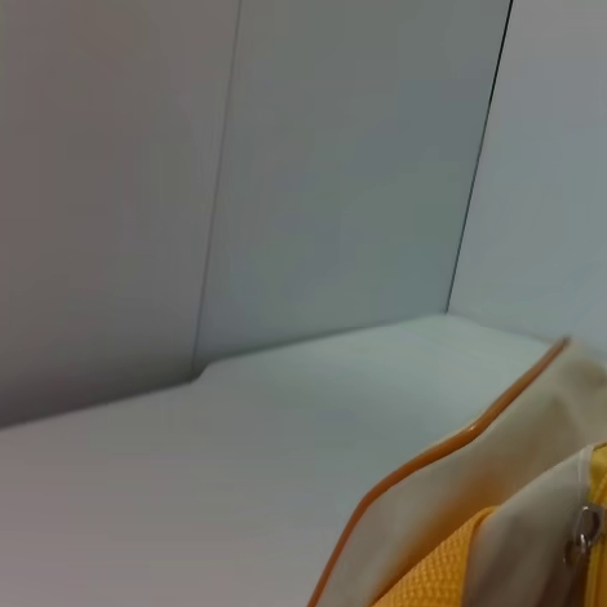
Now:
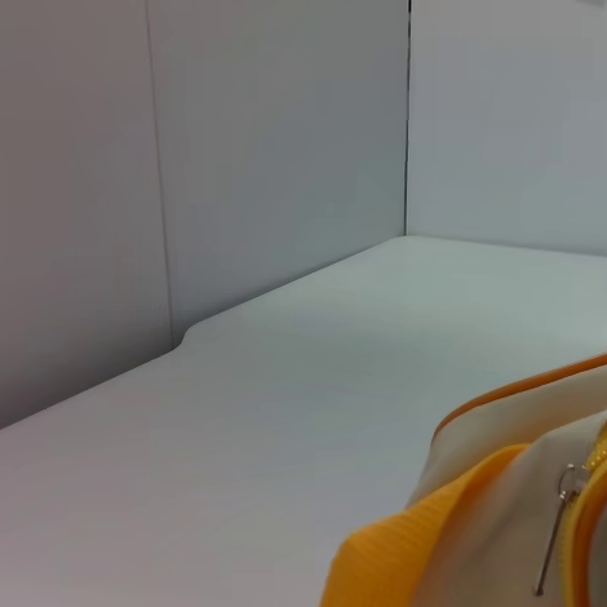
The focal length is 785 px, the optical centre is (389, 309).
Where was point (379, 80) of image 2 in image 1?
[447, 156]
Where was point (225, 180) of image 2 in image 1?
[277, 223]
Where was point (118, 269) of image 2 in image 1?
[150, 290]
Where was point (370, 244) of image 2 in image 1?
[408, 315]
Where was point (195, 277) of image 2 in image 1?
[227, 313]
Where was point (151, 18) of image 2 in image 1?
[237, 52]
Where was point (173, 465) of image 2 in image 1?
[159, 503]
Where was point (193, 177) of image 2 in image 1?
[245, 214]
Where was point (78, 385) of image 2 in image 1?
[83, 400]
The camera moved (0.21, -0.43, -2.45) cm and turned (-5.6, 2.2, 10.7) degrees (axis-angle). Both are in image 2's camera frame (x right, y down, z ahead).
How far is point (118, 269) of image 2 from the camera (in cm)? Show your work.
In image 1: (150, 290)
Lens distortion: small
Without the rotation = (150, 290) rotated by (5.6, -2.2, -10.7) degrees = (109, 261)
Disparity in x = 109 - 118 = -9 px, too small to triangulate
Depth ≈ 53.8 cm
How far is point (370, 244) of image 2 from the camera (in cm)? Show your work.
In image 1: (408, 315)
Lens distortion: small
Without the rotation = (408, 315) rotated by (5.6, -2.2, -10.7) degrees = (372, 238)
Disparity in y = 238 - 244 = -6 px, too small to triangulate
Depth ≈ 87.1 cm
